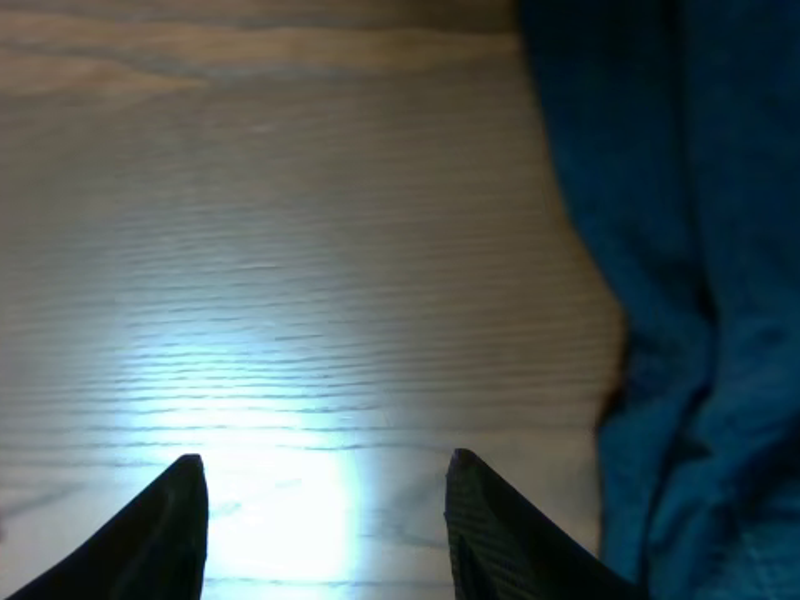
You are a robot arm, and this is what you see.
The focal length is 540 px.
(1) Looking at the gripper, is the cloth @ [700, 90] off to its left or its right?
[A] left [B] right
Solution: B
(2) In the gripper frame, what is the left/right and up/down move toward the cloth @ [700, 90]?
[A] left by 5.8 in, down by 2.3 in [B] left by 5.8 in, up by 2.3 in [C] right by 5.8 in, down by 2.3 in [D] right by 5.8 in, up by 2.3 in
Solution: D
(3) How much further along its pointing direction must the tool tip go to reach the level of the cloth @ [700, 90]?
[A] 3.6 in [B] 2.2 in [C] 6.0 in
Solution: C
